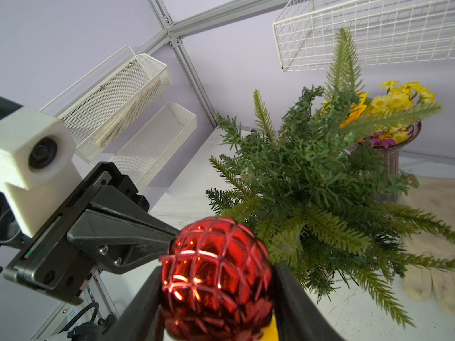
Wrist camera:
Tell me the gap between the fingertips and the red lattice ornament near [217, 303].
Around 1.9 centimetres, I'd say.

